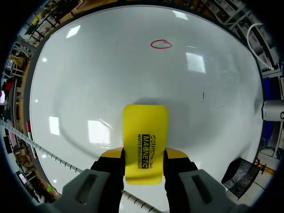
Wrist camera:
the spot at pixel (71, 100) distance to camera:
12.1 centimetres.
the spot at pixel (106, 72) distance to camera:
12.3 centimetres.
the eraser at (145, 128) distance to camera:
9.3 centimetres.
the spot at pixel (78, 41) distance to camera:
12.1 centimetres.
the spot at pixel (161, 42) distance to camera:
12.5 centimetres.
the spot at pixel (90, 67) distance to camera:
12.2 centimetres.
